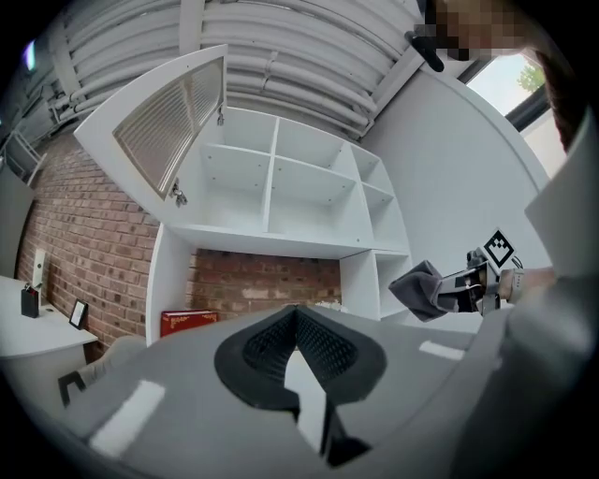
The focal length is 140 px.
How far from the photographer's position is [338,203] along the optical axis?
0.75m

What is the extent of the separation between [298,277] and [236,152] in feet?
2.04

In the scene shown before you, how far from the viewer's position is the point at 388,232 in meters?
0.73

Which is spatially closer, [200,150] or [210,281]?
[200,150]

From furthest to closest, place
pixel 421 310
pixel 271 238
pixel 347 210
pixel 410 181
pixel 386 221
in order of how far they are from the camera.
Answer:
pixel 410 181 > pixel 386 221 > pixel 347 210 > pixel 271 238 > pixel 421 310

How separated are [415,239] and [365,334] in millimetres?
1193

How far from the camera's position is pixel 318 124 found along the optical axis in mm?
1307

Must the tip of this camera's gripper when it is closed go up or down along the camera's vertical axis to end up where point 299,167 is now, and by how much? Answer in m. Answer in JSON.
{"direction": "up", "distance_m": 0.340}

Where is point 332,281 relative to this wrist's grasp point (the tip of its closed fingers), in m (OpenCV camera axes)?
(0.189, 0.193, 0.651)

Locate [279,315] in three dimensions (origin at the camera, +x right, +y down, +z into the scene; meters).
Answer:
(-0.013, 0.055, 0.091)

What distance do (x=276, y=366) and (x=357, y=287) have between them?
22.79 inches

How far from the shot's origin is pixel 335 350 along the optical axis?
6.4 cm

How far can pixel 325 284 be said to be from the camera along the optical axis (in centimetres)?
73.9

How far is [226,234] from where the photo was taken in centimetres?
36.2

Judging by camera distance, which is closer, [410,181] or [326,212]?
[326,212]

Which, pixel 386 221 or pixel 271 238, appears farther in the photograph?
pixel 386 221

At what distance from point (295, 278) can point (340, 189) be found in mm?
504

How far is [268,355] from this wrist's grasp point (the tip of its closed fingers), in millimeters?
51

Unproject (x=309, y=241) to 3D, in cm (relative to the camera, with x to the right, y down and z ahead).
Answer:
(3.6, 1.3, 43.0)

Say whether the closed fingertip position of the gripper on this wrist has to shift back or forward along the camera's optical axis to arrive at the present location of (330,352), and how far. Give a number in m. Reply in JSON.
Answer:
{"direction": "back", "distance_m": 0.042}

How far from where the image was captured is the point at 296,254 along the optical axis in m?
0.59

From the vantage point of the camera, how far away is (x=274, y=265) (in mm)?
677

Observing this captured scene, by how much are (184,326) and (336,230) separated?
2.467 ft

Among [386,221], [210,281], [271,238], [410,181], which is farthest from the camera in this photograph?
[410,181]

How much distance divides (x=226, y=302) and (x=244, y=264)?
0.631 feet

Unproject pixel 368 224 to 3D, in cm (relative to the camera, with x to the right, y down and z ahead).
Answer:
(29.3, -5.2, 55.0)

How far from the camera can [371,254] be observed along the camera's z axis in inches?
20.21
